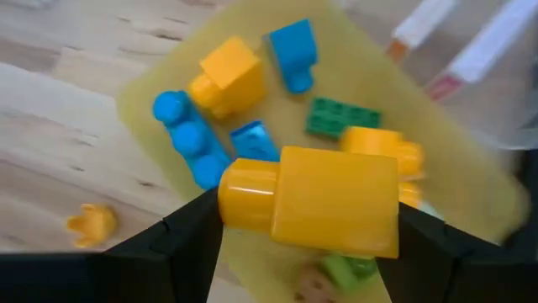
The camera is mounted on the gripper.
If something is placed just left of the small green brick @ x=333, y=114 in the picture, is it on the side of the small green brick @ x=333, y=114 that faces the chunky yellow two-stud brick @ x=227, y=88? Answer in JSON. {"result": "yes"}
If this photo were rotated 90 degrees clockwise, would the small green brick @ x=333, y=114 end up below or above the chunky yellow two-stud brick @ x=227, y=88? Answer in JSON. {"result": "below"}
